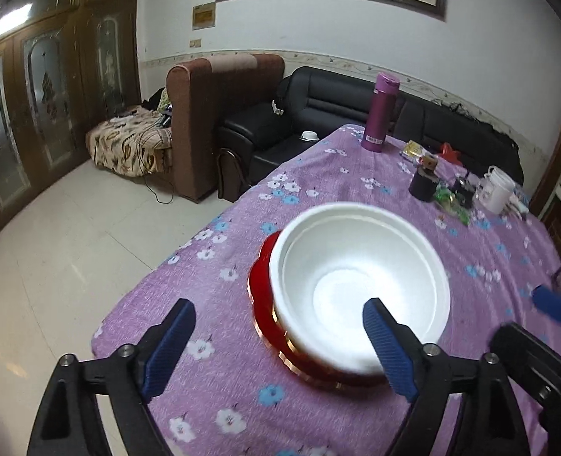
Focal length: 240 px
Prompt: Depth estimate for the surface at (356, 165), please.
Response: 50.2 cm.

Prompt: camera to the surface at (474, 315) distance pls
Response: 24.1 cm.

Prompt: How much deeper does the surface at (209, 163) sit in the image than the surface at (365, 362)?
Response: 131.0 cm.

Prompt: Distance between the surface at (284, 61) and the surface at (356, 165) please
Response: 164.4 cm.

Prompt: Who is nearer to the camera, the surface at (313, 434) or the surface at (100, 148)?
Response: The surface at (313, 434).

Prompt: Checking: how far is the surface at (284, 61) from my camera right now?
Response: 159.9 cm.

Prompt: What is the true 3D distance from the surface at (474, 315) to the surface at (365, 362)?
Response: 26.2 cm.

